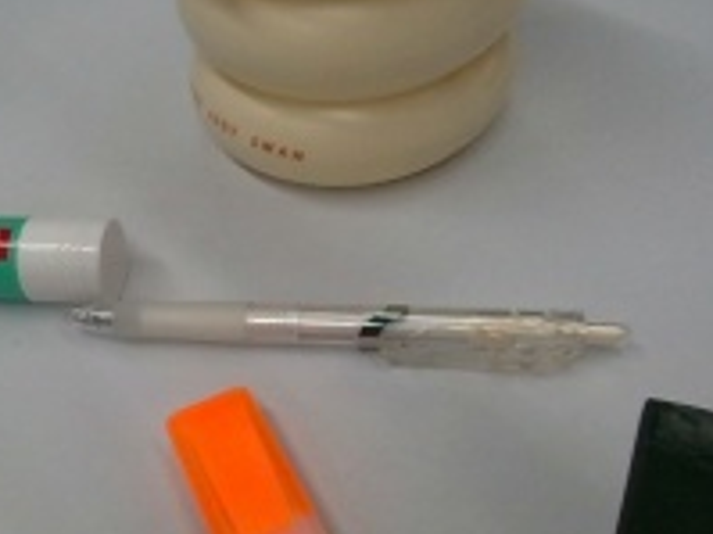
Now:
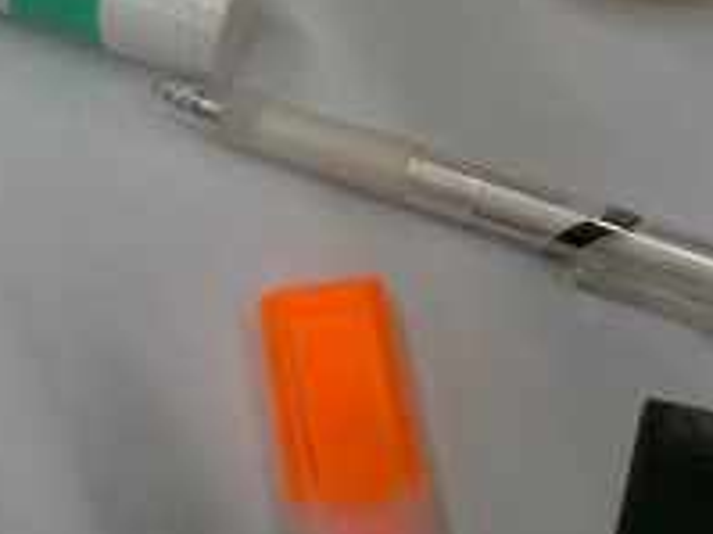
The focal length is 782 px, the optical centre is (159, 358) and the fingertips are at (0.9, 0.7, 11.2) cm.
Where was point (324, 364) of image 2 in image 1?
[217, 448]
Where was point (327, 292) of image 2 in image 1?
[209, 403]
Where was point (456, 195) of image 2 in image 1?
[284, 326]
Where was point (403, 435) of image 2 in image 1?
[287, 482]
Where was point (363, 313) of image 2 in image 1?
[237, 409]
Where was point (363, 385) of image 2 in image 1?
[249, 455]
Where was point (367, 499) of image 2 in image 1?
[272, 532]
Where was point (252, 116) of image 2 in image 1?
[135, 314]
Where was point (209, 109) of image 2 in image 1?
[105, 317]
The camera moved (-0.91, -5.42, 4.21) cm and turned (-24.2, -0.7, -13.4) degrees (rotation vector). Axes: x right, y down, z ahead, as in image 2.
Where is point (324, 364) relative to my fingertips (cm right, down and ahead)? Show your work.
In image 1: (217, 448)
Lens distortion: small
With the camera's turn undone = (217, 448) rotated by (24.2, 0.7, 13.4) degrees = (246, 126)
Shift in y = 126 - 364 = -238 px
Pixels from centre = 126 - 358 = -232 px
Depth = (focal length * move down - pixels from centre * move ahead) / shift = (782 * (-5.42) - (-232) * 4.21) / (-238) = (-4238.44 - (-976.72)) / (-238) = -3261.72 / (-238) = 13.7 cm
Right of the camera = (x - centre x) * depth / focal length = (324 - 159) * 13.7 / 782 = 2.9 cm
Down from the camera = (y - centre y) * depth / focal length = (364 - 358) * 13.7 / 782 = 0.1 cm
From the fingertips = (right, down, depth) - fingertips = (2.9, 0.1, 13.7) - (0.9, 0.7, 11.2) = (2.0, -0.6, 2.5) cm
Between the fingers? no
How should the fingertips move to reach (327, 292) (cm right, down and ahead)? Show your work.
In image 1: (209, 403)
Lens distortion: small
With the camera's turn undone = (209, 403) rotated by (24.2, 0.7, 13.4) degrees = (250, 75)
Shift in y = 75 - 292 = -217 px
Pixels from centre = 75 - 358 = -283 px
Depth = (focal length * move down - pixels from centre * move ahead) / shift = (782 * (-5.42) - (-283) * 4.21) / (-217) = (-4238.44 - (-1191.43)) / (-217) = -3047.01 / (-217) = 14.0 cm
Right of the camera = (x - centre x) * depth / focal length = (327 - 159) * 14.0 / 782 = 3.0 cm
Down from the camera = (y - centre y) * depth / focal length = (292 - 358) * 14.0 / 782 = -1.2 cm
From the fingertips = (right, down, depth) - fingertips = (3.0, -1.2, 14.0) - (0.9, 0.7, 11.2) = (2.1, -1.9, 2.8) cm
Between the fingers? no
